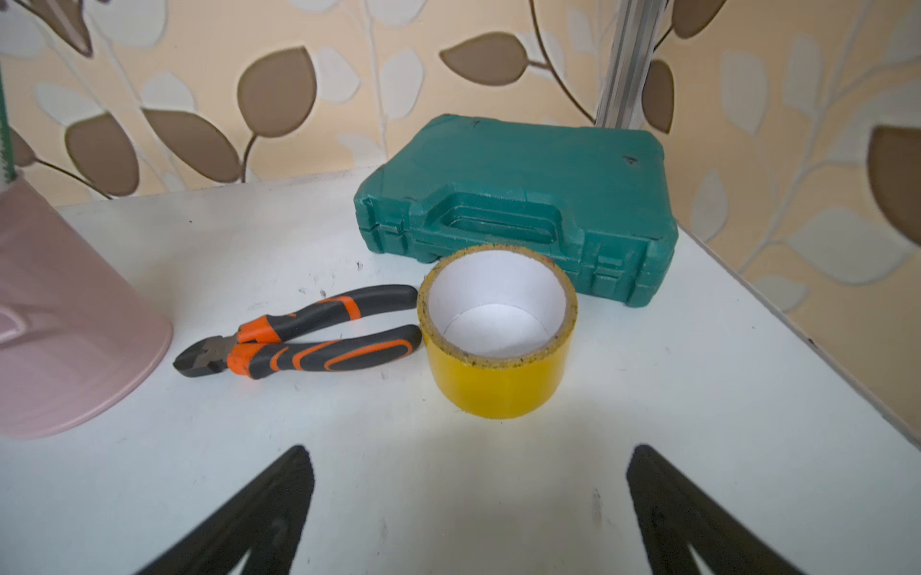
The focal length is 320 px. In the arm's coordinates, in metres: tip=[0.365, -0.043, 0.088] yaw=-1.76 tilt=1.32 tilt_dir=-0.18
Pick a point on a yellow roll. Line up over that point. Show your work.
Yellow roll: at (503, 382)
Going straight down, the gripper lands at: (478, 539)
Offset right in the picture ≈ 0.015 m
Offset up in the picture ≈ 0.050 m
Picture right, in the arm's axes = (cos(yaw), sin(yaw)) = (cos(-1.76), sin(-1.76)) = (-0.188, -0.982)
Picture up, in the arm's axes = (-sin(yaw), cos(yaw)) = (0.982, -0.188)
Move = offset right × picture right + offset up × picture up = 0.015 × (-0.188, -0.982) + 0.050 × (0.982, -0.188) = (0.046, -0.024) m
Target = tip + move = (0.365, -0.043) + (0.046, -0.024) = (0.411, -0.067) m
Length of the move = √(0.046² + (-0.024)²) = 0.052 m
Already lined up (within 0.02 m)? 0.052 ≥ 0.02, so no
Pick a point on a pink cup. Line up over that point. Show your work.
Pink cup: at (84, 338)
Going straight down, the gripper lands at: (478, 539)
Offset right in the picture ≈ -0.207 m
Offset up in the picture ≈ 0.071 m
Picture right, in the arm's axes = (cos(yaw), sin(yaw)) = (cos(-1.76), sin(-1.76)) = (-0.188, -0.982)
Picture up, in the arm's axes = (-sin(yaw), cos(yaw)) = (0.982, -0.188)
Move = offset right × picture right + offset up × picture up = -0.207 × (-0.188, -0.982) + 0.071 × (0.982, -0.188) = (0.109, 0.190) m
Target = tip + move = (0.365, -0.043) + (0.109, 0.190) = (0.474, 0.147) m
Length of the move = √(0.109² + 0.190²) = 0.219 m
Already lined up (within 0.02 m)? 0.219 ≥ 0.02, so no
